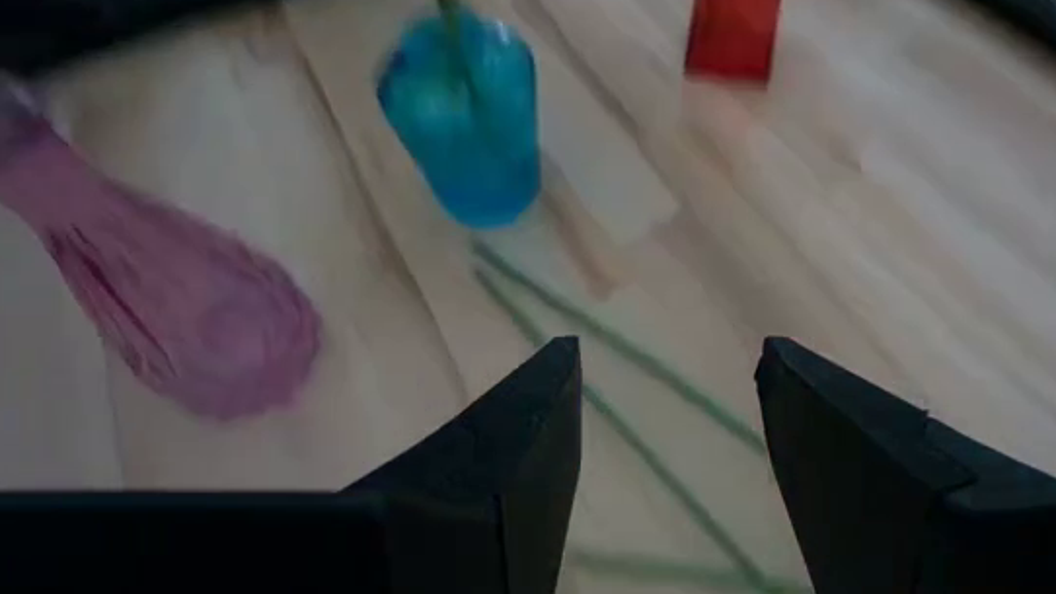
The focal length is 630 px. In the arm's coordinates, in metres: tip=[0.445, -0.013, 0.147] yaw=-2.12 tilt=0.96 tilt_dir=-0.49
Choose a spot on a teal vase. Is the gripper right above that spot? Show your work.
Teal vase: at (458, 98)
Where the gripper would land: (677, 534)
Gap right in the picture ~ -0.084 m
Gap up in the picture ~ 0.154 m
Picture right, in the arm's axes = (cos(yaw), sin(yaw)) = (cos(-2.12), sin(-2.12)) = (-0.522, -0.853)
Picture up, in the arm's axes = (-sin(yaw), cos(yaw)) = (0.853, -0.522)
Move = gap right * picture right + gap up * picture up = -0.084 * (-0.522, -0.853) + 0.154 * (0.853, -0.522) = (0.175, -0.009) m
New position = tip + move = (0.445, -0.013) + (0.175, -0.009) = (0.620, -0.022) m
Length of the move = sqrt(0.175**2 + (-0.009)**2) = 0.175 m
Lined up (within 0.02 m)? 0.175 >= 0.02, so no
